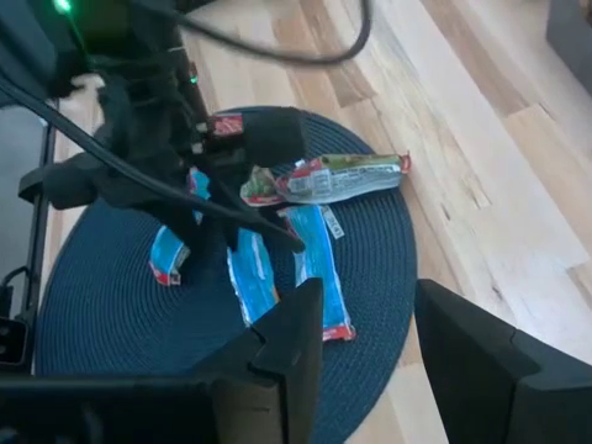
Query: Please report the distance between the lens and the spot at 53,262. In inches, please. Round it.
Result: Approx. 18 in.
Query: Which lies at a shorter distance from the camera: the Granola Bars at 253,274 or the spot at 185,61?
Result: The spot at 185,61.
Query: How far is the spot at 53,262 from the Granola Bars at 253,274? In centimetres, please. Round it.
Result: Approx. 25 cm.
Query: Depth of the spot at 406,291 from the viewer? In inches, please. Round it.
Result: Approx. 12 in.
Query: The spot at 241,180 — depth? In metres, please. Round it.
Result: Approx. 0.29 m.
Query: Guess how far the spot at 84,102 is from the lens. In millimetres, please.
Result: Approx. 577 mm.
